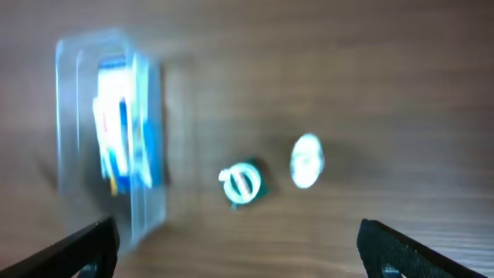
### In the camera's frame, with x right, y down, z forward, what is the (x, y, z) position of the bottle in m?
(0.068, 0.025, 0.274)

### With axes x right, y down, z forward, give the vector in m that goes from the camera to the pack.
(-0.005, 0.070, 0.382)

